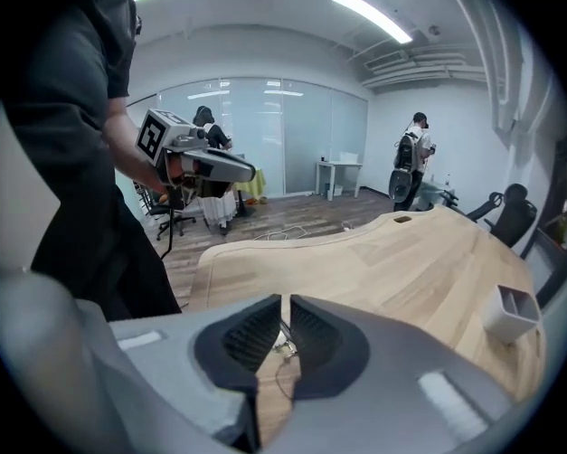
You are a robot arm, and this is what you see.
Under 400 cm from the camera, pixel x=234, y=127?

yes

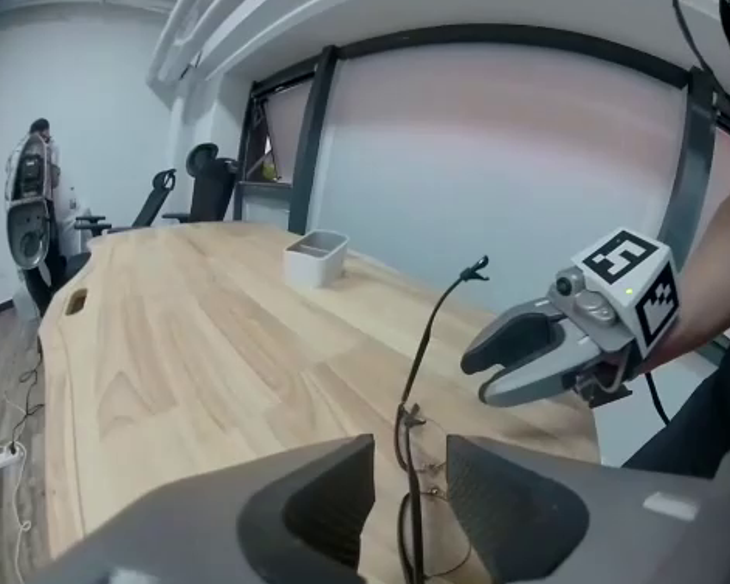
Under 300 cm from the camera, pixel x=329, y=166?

yes

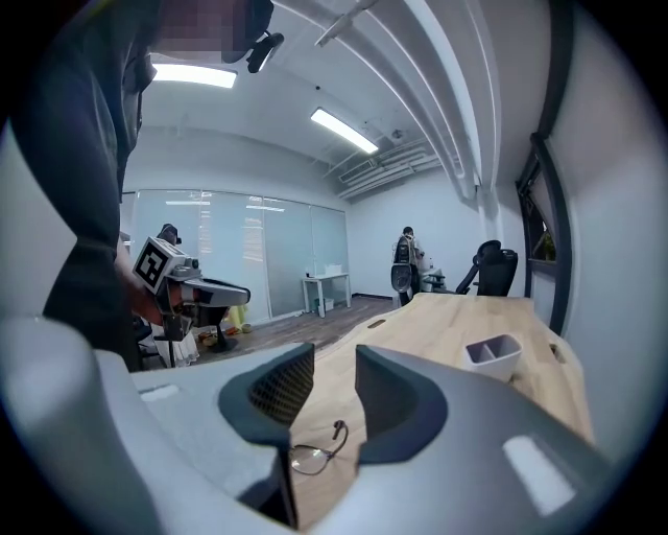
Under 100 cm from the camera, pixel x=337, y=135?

no

